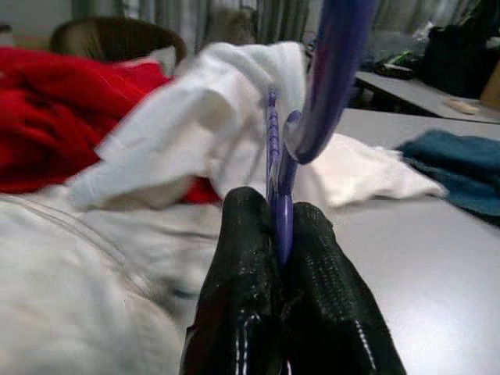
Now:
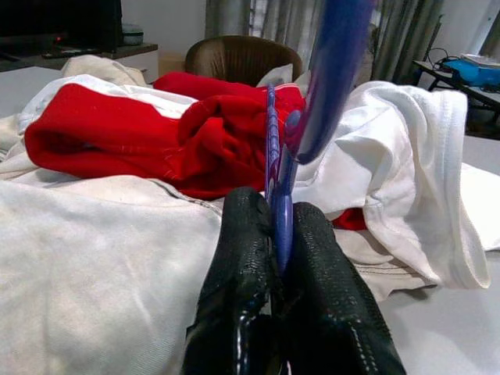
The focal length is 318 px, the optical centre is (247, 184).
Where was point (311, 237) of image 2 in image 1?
on the gripper
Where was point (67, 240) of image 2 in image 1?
out of view
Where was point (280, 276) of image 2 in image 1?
on the gripper
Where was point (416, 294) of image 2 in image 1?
hidden
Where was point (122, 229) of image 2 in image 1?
out of view
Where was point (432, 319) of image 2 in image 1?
hidden
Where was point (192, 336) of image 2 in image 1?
on the gripper
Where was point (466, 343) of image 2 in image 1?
hidden
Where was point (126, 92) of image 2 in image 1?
out of view
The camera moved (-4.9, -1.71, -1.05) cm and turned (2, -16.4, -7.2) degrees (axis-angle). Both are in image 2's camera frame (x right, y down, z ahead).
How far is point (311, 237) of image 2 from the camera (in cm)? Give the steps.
In image 1: it moves with the camera, so can't triangulate
Depth ≈ 7.3 cm
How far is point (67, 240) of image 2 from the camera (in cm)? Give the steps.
In image 1: out of view, so can't triangulate
Depth ≈ 21.6 cm
